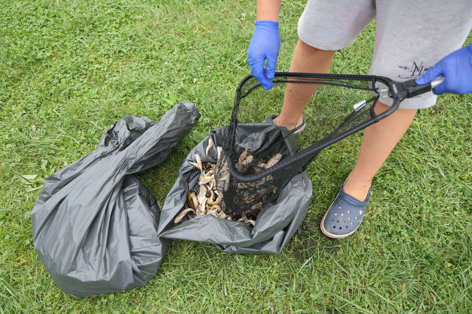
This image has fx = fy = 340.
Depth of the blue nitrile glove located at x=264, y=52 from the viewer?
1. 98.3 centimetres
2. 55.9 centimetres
1
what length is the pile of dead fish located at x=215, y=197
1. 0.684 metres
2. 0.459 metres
2
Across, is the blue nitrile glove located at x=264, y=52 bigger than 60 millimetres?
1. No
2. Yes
2
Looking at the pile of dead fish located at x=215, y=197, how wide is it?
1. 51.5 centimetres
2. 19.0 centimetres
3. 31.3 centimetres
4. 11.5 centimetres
3
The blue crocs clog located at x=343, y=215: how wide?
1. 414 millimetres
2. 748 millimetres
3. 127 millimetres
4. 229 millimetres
3
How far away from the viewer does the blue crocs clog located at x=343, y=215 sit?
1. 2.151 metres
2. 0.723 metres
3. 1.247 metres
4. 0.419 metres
3
